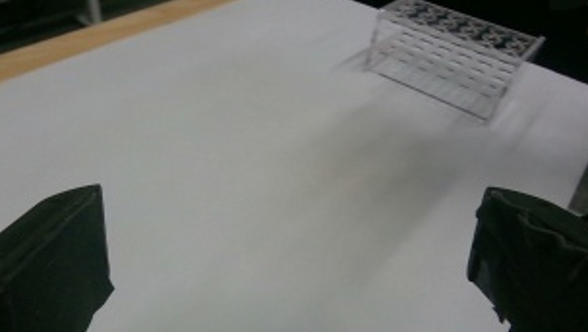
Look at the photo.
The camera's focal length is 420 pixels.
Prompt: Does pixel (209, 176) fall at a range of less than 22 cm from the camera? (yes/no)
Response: No

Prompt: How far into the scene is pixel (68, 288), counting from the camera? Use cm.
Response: It's about 7.1 cm away.

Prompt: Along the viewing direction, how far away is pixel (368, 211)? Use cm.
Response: About 34.9 cm.

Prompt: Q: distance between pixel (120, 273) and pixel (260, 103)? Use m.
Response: It's about 0.240 m.

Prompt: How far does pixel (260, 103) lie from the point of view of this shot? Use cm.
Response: 44.9 cm.

